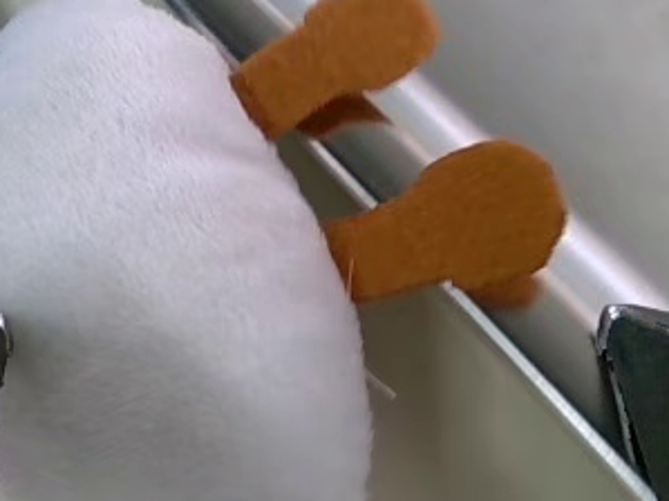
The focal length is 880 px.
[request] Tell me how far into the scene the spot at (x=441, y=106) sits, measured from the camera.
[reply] ~14.8 centimeters
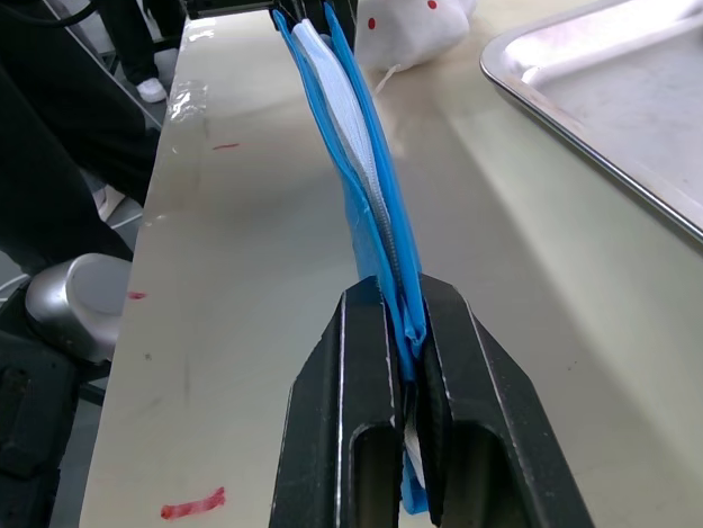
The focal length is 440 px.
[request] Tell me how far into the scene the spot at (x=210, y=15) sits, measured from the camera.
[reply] ~22.5 centimeters
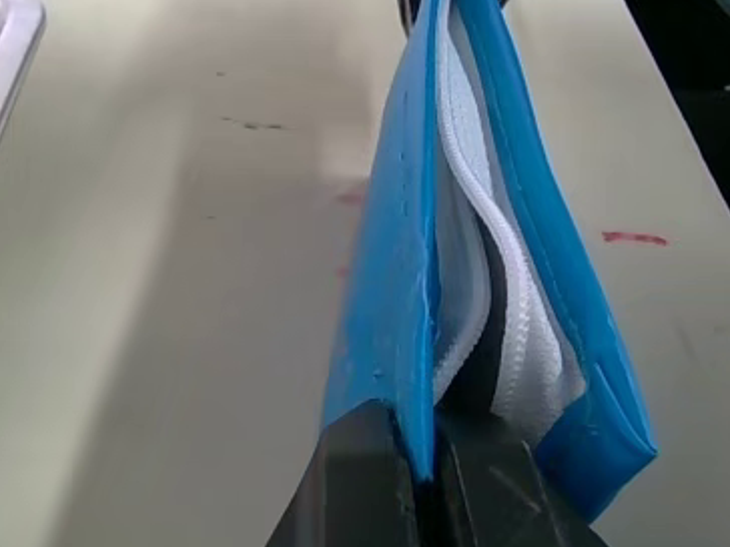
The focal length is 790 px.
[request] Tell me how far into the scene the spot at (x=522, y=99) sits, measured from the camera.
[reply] ~11.8 centimeters
